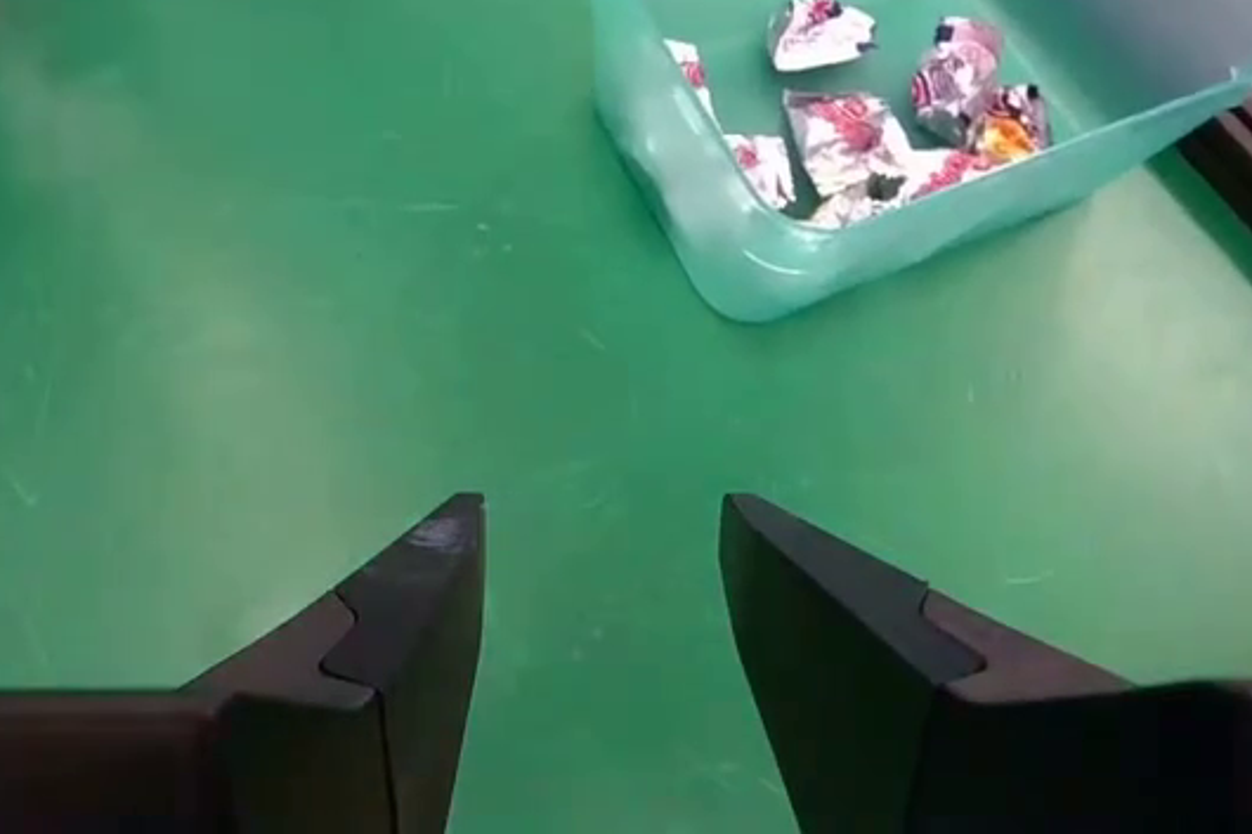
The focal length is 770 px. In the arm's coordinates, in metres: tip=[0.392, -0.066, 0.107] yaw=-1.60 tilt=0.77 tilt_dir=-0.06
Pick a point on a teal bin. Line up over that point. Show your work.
Teal bin: pixel (1149, 55)
Where the gripper would land: (575, 637)
Offset right in the picture ≈ 0.193 m
Offset up in the picture ≈ 0.184 m
Picture right, in the arm's axes = (cos(yaw), sin(yaw)) = (cos(-1.60), sin(-1.60)) = (-0.029, -1.000)
Picture up, in the arm's axes = (-sin(yaw), cos(yaw)) = (1.000, -0.029)
Move = offset right · picture right + offset up · picture up = 0.193 · (-0.029, -1.000) + 0.184 · (1.000, -0.029) = (0.178, -0.198) m
New position = tip + move = (0.392, -0.066) + (0.178, -0.198) = (0.570, -0.264) m
Distance to move = √(0.178² + (-0.198)²) = 0.266 m
Already lined up (within 0.02 m)? 0.266 ≥ 0.02, so no
